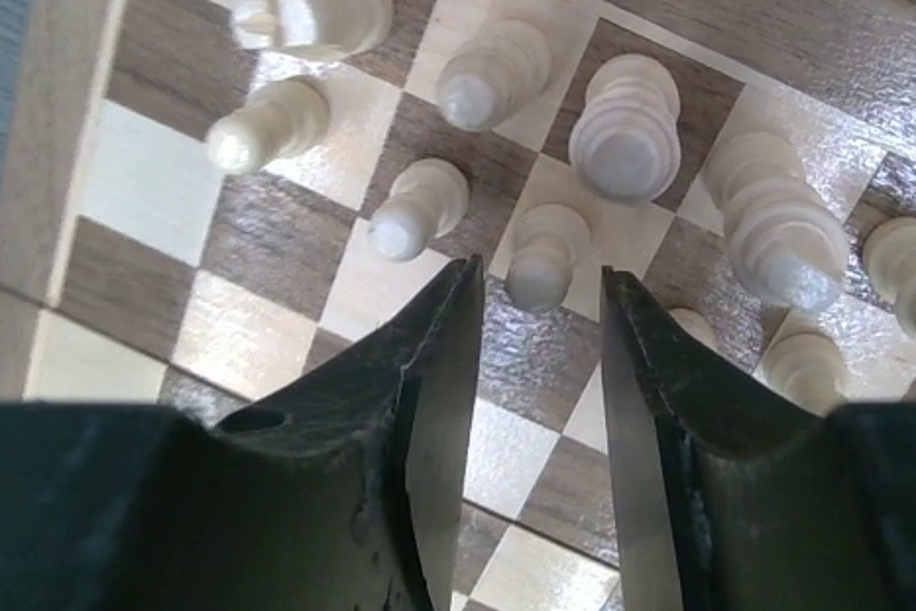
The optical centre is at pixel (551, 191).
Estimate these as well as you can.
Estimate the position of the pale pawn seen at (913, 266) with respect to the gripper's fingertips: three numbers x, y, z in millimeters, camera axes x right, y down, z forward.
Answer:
(67, -5, -14)
